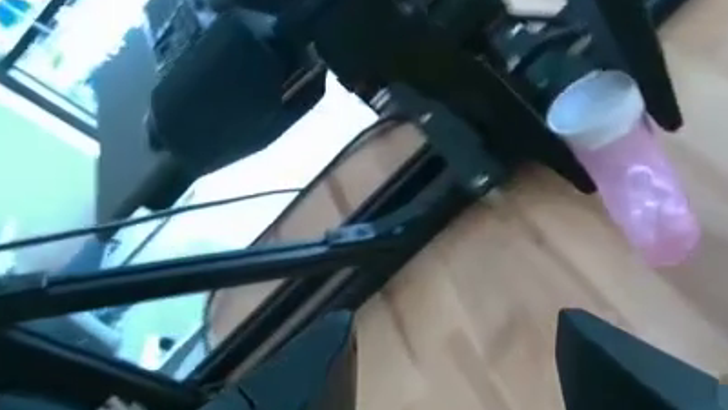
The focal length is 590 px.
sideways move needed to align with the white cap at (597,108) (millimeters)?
Right 45 millimeters

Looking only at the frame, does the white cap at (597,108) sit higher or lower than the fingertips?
Higher

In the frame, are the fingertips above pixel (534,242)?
No

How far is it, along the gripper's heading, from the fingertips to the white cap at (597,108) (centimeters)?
8.1 centimeters

